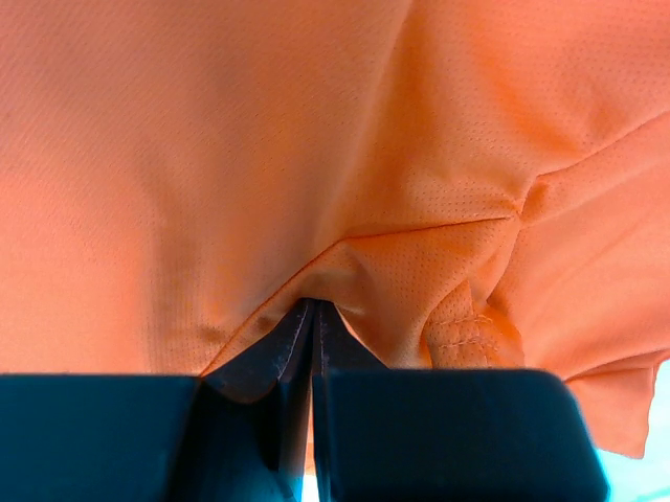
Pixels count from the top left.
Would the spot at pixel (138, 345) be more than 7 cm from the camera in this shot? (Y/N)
Y.

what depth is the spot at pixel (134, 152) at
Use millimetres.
Estimated at 104 mm.

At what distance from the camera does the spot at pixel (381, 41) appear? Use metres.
Somewhere near 0.093 m.

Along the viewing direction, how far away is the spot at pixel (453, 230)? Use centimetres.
Its depth is about 11.8 cm.

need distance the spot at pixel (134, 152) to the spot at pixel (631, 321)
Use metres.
0.185 m

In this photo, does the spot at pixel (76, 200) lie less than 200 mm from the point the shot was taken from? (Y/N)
Y.

